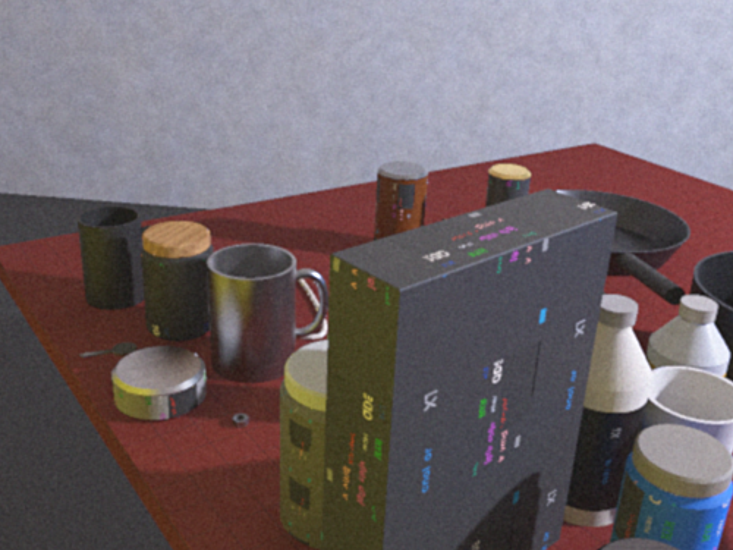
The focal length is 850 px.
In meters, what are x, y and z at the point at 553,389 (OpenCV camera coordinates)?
(0.126, 0.077, 0.571)

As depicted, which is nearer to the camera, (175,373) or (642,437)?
(642,437)

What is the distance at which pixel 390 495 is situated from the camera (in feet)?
1.592

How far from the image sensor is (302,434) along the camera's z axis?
598 millimetres

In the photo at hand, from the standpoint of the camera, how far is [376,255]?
465mm

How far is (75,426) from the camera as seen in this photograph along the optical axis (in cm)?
226.1

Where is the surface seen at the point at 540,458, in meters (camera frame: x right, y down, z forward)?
(0.121, 0.128, 0.592)

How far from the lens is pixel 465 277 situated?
0.461m

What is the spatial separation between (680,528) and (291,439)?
0.268 m

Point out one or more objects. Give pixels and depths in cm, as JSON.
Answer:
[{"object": "mug", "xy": [257, 311], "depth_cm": 81.4}, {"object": "box", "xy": [455, 404], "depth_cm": 49.7}, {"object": "can", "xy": [399, 198], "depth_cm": 108.6}, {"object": "bottle", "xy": [609, 415], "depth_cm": 63.3}]

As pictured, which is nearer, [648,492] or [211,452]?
[648,492]

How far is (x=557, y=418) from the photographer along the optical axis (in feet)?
1.934

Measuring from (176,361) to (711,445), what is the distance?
1.574ft

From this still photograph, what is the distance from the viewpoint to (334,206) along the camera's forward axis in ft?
4.308

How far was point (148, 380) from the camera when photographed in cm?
77.9

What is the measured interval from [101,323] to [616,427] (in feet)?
1.881

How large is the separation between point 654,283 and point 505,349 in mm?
506

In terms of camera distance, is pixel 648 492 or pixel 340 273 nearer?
pixel 340 273
